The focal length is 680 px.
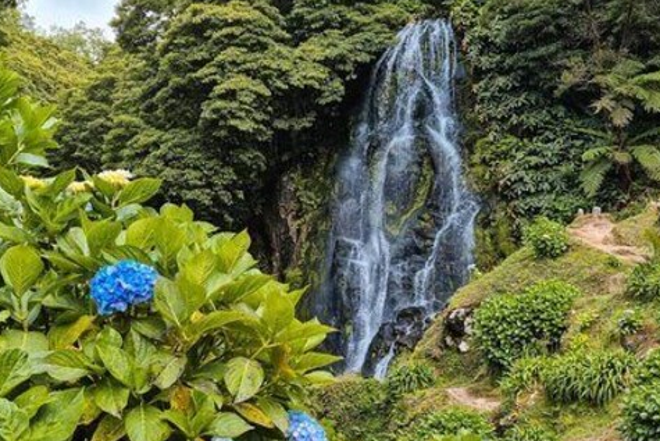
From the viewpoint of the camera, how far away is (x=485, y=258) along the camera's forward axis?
12.6 metres

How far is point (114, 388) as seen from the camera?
1.66 meters

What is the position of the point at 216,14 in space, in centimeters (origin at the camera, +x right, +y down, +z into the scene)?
(-249, -455, 1538)

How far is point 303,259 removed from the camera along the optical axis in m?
15.5

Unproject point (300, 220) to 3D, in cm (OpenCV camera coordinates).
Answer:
(-65, 0, 1594)

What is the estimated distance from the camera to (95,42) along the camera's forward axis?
46.7m

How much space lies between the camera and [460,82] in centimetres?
1467

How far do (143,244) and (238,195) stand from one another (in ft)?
44.8

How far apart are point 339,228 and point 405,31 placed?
16.4ft

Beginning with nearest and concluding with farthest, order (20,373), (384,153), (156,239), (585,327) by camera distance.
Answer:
(20,373)
(156,239)
(585,327)
(384,153)

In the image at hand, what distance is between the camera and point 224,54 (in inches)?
589

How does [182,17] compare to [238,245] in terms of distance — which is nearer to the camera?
[238,245]

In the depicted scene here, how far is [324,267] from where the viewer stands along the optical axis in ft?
48.5

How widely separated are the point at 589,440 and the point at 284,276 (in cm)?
1076

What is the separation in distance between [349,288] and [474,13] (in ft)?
22.2

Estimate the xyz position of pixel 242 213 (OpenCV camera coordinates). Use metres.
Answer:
(-2.03, -0.16, 16.32)

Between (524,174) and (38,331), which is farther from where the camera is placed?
(524,174)

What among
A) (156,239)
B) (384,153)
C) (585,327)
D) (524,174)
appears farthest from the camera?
(384,153)

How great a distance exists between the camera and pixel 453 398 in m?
7.91

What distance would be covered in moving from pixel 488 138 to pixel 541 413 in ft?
25.5

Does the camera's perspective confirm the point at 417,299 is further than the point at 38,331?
Yes

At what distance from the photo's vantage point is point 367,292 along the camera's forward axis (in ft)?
44.4

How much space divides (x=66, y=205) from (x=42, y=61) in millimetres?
28161
